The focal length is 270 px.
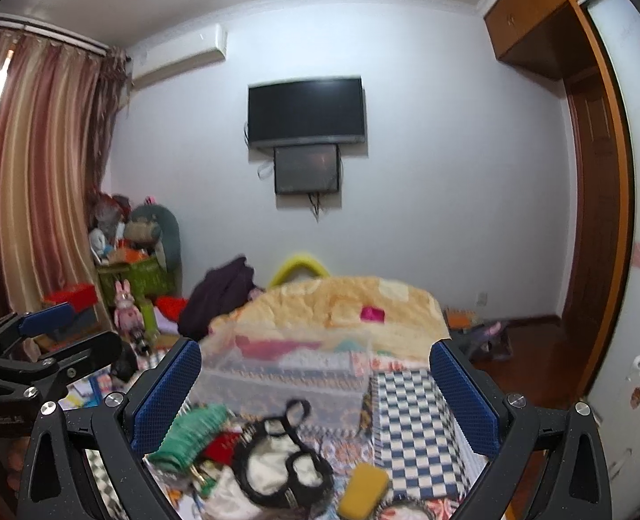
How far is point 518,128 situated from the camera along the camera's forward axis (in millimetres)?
1407

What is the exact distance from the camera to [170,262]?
1701 millimetres

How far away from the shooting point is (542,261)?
1595 millimetres

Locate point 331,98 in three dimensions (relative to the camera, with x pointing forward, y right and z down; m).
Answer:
(1.467, 0.075, -0.984)

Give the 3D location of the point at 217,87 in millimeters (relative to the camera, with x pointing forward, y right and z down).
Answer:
(1566, -720, -1233)

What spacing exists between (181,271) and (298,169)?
45.38 inches

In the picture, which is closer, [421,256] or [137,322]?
[137,322]

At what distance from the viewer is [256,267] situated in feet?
5.981

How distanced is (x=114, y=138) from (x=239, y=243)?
1.553m

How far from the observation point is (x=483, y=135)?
1.465m

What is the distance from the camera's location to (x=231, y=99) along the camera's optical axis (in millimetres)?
1582

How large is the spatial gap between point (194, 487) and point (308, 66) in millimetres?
2006

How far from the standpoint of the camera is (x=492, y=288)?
169.3cm

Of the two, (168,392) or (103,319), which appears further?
(103,319)

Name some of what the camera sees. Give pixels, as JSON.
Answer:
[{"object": "clear plastic bin", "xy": [286, 371]}]

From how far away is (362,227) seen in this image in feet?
5.562

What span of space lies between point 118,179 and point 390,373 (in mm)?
2412

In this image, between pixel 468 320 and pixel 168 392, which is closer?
pixel 168 392
